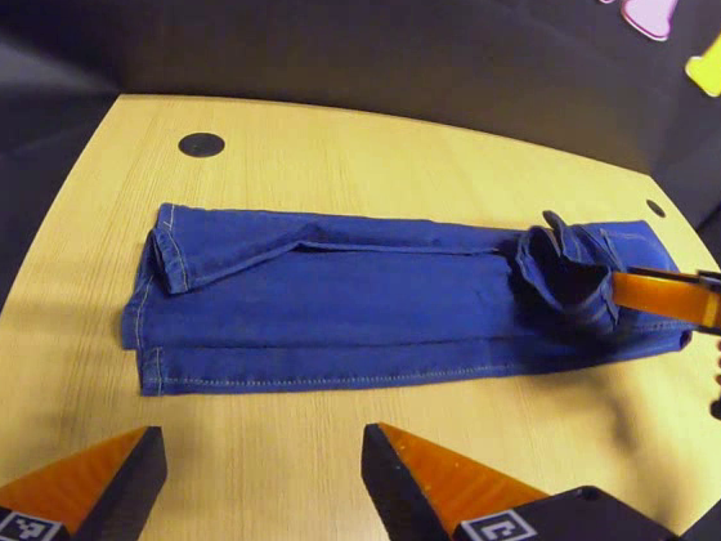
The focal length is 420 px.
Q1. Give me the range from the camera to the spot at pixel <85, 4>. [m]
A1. 0.29 meters

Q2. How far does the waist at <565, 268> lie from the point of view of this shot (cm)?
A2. 39 centimeters

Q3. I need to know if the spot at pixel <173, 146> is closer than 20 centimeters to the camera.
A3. no

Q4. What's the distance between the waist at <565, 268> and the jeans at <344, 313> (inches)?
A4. 10 inches

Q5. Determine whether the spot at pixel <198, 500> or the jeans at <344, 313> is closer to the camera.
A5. the spot at pixel <198, 500>

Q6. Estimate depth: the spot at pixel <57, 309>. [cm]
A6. 26 centimeters

